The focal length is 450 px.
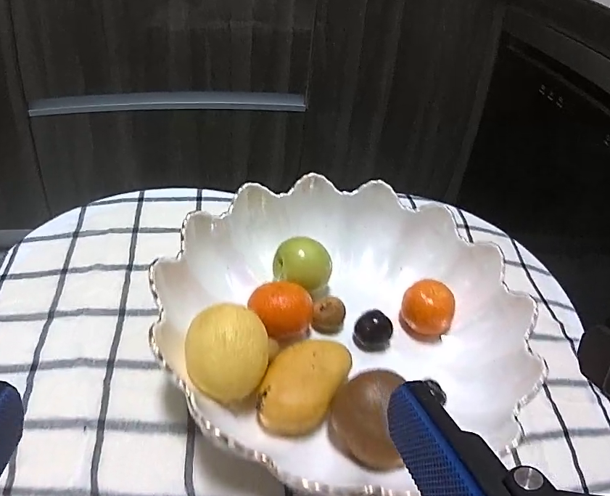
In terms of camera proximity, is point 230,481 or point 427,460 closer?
point 427,460

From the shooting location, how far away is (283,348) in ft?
1.048

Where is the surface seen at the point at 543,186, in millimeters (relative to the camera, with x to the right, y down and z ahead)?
(455, -113, 748)

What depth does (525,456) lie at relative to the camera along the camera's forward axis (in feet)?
0.951

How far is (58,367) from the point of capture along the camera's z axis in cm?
28.7

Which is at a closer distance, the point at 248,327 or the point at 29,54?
the point at 248,327

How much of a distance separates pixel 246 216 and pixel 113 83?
606mm

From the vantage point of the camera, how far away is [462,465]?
79mm

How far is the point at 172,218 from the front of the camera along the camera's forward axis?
1.458ft

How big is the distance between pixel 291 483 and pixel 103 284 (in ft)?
0.823

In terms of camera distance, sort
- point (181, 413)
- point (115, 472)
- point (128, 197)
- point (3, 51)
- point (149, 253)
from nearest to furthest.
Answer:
1. point (115, 472)
2. point (181, 413)
3. point (149, 253)
4. point (128, 197)
5. point (3, 51)

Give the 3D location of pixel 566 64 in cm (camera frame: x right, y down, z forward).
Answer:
(47.3, -30.8, 63.3)

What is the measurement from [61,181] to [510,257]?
2.997 ft

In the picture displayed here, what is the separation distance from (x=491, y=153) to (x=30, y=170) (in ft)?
3.404

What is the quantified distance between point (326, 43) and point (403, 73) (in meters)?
0.181

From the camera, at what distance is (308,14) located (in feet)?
2.544

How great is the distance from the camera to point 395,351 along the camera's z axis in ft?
1.135

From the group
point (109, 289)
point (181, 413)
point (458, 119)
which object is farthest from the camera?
point (458, 119)

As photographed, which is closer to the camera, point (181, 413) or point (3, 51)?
point (181, 413)

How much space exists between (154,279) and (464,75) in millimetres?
868

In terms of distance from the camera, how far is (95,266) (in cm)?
37.5

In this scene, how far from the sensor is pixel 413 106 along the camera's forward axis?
3.067 feet

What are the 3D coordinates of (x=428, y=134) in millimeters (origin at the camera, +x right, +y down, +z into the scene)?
(293, -257, 986)
